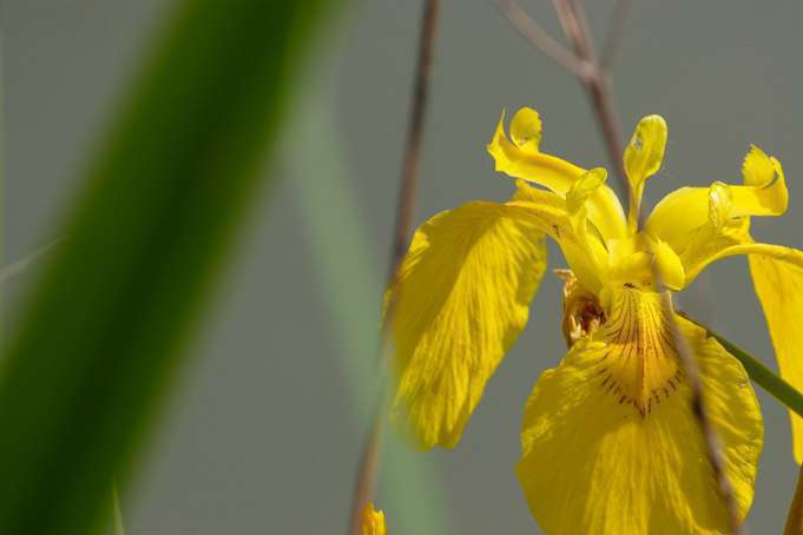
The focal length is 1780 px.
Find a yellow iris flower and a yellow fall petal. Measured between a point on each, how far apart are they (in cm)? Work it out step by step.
Yellow iris flower: pixel (618, 348), depth ≈ 36.8 cm
Yellow fall petal: pixel (638, 449), depth ≈ 35.3 cm
Difference across the image ≈ 2.1 cm
Depth difference = 36.8 − 35.3 = 1.5 cm
Total distance = √(difference across the image² + depth difference²) = √(2.1² + 1.5²) = 2.6 cm
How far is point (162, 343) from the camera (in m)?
0.18
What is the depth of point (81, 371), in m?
0.18
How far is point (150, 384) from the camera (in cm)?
18.2
